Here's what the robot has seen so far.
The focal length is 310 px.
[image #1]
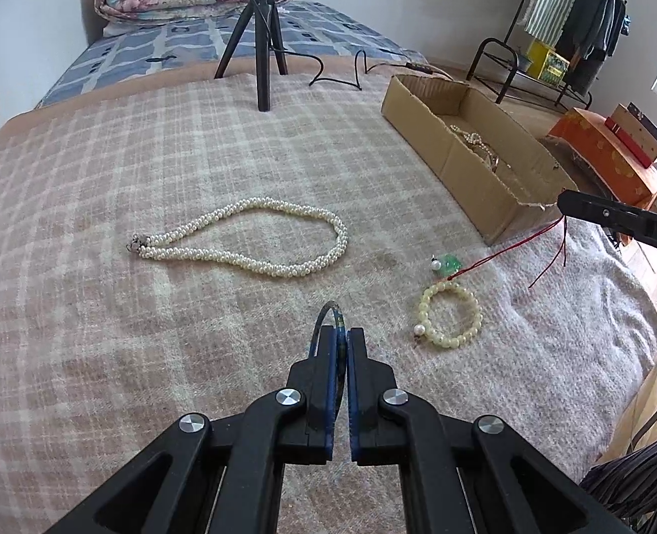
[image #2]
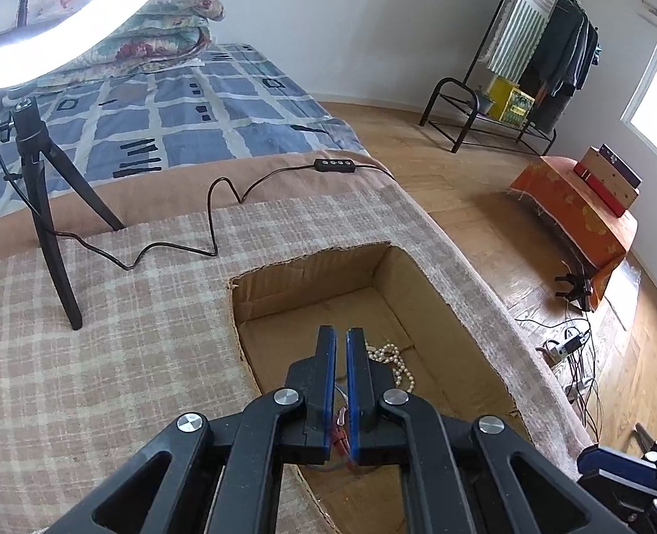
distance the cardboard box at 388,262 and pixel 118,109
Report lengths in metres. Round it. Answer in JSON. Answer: {"result_m": 0.66}
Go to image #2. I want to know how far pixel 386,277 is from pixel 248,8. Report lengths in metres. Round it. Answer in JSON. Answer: {"result_m": 1.41}
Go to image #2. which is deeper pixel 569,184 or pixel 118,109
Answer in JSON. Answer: {"result": "pixel 569,184"}
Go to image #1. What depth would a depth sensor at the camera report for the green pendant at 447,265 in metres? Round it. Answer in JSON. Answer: {"result_m": 0.26}
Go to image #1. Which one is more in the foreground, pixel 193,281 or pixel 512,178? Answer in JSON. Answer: {"result": "pixel 193,281"}
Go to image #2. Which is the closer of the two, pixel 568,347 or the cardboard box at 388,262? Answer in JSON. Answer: {"result": "cardboard box at 388,262"}
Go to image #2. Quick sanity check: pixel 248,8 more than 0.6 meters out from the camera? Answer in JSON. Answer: {"result": true}
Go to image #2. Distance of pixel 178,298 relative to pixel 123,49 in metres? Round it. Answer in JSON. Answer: {"result_m": 0.84}
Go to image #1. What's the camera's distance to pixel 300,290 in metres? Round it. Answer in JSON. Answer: {"result_m": 0.23}
